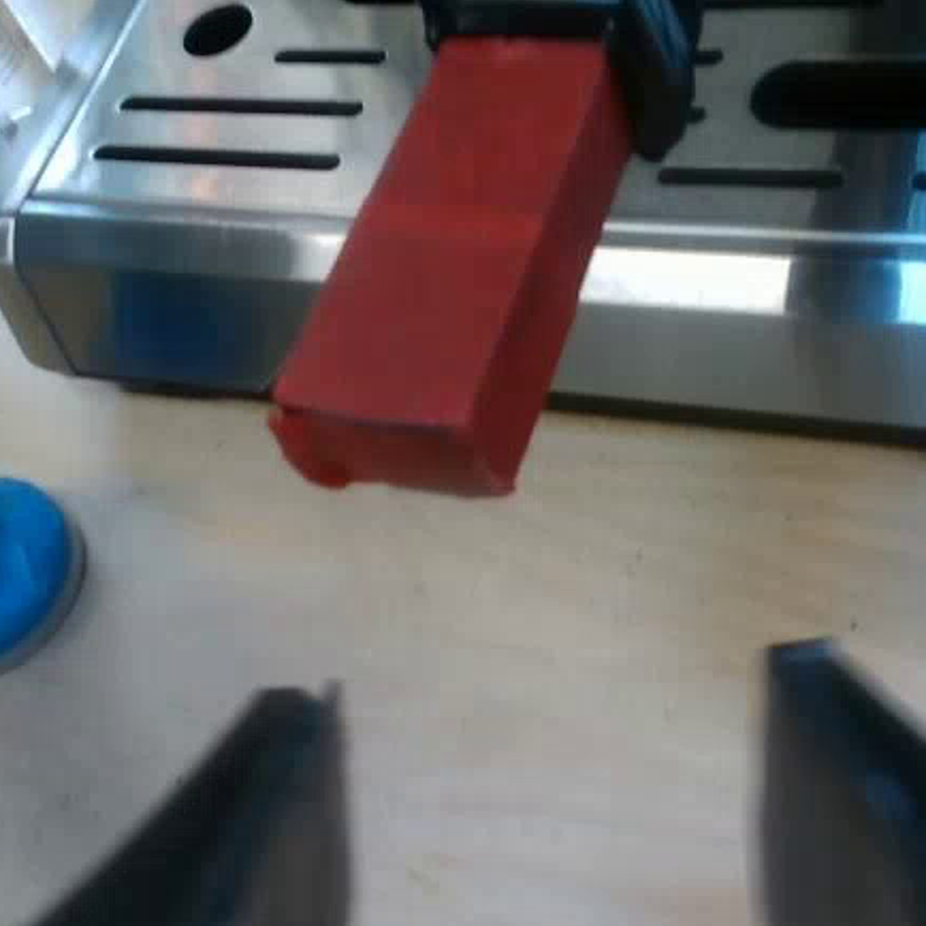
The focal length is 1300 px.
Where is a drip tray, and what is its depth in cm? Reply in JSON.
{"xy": [914, 220], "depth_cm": 23.6}
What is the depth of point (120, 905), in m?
0.083
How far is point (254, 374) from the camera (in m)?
0.311
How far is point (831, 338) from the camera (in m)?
0.242
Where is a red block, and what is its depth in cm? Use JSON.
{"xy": [419, 368], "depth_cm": 12.0}
